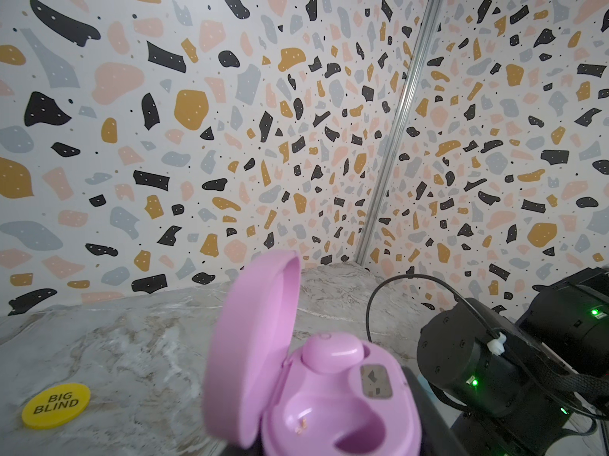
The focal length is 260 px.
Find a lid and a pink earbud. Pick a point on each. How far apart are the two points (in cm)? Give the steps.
Lid: at (244, 376), depth ≈ 5.1 cm
Pink earbud: at (331, 350), depth ≈ 8.2 cm
Offset in the image plane ≈ 1.8 cm
Depth offset = 8.2 − 5.1 = 3.1 cm
Straight-line distance = √(offset in the image plane² + depth offset²) = √(1.8² + 3.1²) = 3.6 cm
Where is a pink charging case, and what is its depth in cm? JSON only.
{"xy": [328, 399], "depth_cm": 7.0}
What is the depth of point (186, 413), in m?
0.311
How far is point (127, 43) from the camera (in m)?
0.362
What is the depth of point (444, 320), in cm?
21.5
